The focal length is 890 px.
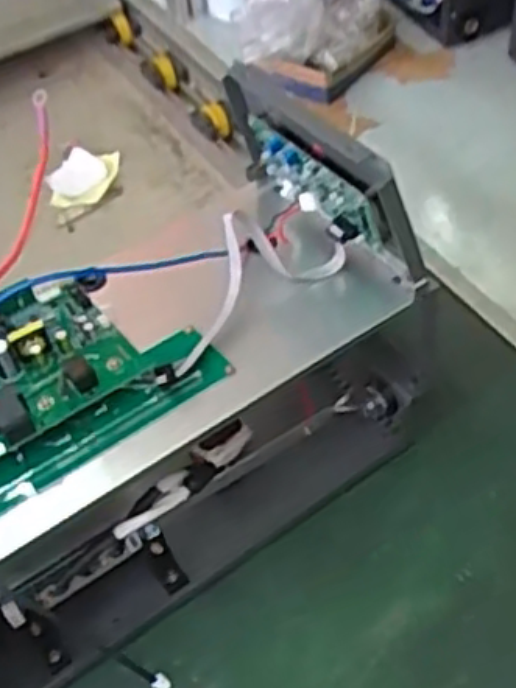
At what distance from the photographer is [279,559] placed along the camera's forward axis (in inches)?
29.04

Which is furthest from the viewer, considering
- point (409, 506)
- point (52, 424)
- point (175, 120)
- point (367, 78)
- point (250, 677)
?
point (175, 120)

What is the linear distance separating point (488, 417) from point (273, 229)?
0.27 meters

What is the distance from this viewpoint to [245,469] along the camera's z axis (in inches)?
29.27

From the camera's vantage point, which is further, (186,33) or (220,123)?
(186,33)

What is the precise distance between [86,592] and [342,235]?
34.4 centimetres

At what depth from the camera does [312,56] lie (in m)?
1.19

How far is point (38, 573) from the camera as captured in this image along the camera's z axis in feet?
2.07

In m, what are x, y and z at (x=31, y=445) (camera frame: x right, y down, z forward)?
(-0.151, 0.069, 0.602)

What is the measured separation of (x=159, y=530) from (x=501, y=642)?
0.28 m

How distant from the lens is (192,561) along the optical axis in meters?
0.73

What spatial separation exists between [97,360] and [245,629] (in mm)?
247

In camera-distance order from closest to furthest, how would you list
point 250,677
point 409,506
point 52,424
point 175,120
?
point 52,424, point 250,677, point 409,506, point 175,120

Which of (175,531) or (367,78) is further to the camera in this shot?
(367,78)

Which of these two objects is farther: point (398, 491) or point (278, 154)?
point (398, 491)

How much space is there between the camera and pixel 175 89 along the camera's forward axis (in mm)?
1319

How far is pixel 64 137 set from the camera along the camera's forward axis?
1.34 m

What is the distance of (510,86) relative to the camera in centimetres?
118.8

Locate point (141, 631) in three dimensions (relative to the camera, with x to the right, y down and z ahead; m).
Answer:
(-0.095, 0.232, 0.706)

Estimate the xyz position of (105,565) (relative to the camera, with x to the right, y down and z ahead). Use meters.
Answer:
(-0.122, 0.177, 0.705)

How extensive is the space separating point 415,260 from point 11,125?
88.1 cm

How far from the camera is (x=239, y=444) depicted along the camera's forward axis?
0.72 m

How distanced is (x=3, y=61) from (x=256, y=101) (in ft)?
2.53
